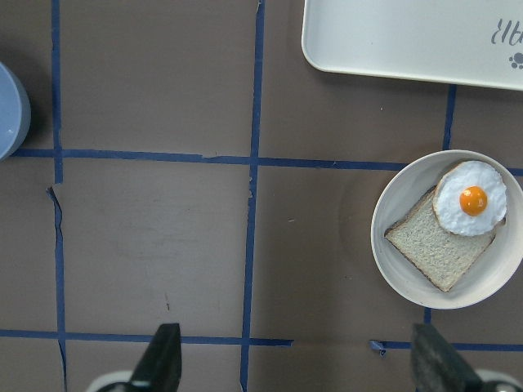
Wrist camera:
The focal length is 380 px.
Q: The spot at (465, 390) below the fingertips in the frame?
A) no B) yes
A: B
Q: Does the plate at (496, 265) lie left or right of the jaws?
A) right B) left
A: A
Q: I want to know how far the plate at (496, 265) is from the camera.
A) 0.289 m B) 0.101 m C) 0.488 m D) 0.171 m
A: C
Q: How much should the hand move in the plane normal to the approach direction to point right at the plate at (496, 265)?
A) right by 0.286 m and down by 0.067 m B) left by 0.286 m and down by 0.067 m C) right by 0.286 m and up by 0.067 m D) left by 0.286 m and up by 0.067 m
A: A
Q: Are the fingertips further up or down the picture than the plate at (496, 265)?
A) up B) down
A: B
